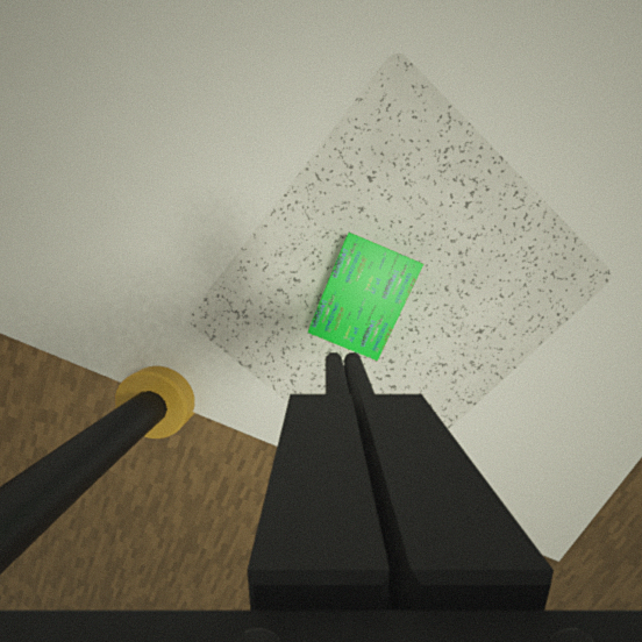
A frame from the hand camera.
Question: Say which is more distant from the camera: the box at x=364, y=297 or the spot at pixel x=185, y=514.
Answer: Between the spot at pixel x=185, y=514 and the box at x=364, y=297, the one that lies farther from the camera is the spot at pixel x=185, y=514.

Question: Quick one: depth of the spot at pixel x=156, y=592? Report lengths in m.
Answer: From where the picture was taken, the spot at pixel x=156, y=592 is about 1.39 m away.

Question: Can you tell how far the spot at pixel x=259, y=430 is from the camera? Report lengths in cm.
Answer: The range from the camera to the spot at pixel x=259, y=430 is 35 cm.

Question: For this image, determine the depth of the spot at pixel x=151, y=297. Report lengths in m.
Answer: Measured from the camera, the spot at pixel x=151, y=297 is 0.33 m away.

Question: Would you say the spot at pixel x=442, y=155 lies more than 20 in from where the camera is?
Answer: no

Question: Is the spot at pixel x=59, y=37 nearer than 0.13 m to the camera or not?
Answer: no

